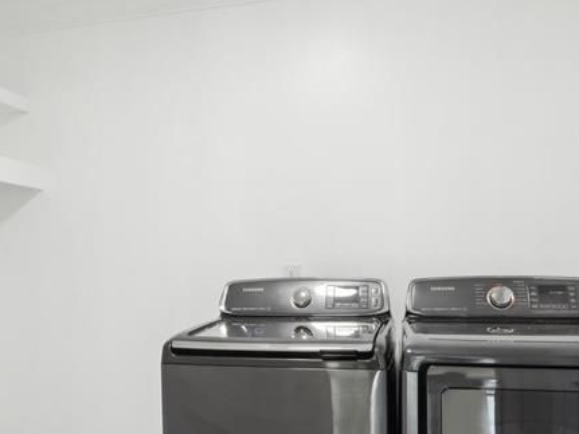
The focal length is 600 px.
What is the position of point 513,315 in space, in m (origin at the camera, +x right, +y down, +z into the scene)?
(0.73, 0.33, 2.00)

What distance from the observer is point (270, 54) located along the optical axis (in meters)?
2.52

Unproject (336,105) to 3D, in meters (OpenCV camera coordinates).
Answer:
(0.18, -0.44, 2.46)

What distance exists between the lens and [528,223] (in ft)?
7.55

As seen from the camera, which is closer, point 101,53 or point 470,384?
point 470,384

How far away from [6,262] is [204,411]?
1.55 metres

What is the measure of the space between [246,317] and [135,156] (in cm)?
91

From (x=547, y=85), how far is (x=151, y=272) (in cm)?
171

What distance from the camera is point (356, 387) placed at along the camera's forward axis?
1562mm

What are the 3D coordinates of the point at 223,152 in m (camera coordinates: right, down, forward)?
(-0.28, -0.26, 2.52)

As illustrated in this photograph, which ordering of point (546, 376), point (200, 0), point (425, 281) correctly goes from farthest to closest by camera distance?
point (200, 0)
point (425, 281)
point (546, 376)

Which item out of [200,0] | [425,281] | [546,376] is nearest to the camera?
[546,376]

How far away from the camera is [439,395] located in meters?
1.54

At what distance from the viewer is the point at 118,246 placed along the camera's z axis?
2577 millimetres

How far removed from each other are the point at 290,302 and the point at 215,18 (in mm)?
1252

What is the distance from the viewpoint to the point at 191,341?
1676 mm

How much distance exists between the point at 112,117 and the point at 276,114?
74 centimetres

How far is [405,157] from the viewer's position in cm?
240

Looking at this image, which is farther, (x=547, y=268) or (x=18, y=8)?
(x=18, y=8)

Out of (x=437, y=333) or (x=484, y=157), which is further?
(x=484, y=157)

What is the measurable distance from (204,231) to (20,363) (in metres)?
1.08

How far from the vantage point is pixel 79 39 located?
2683 mm

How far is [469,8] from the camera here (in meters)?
2.39
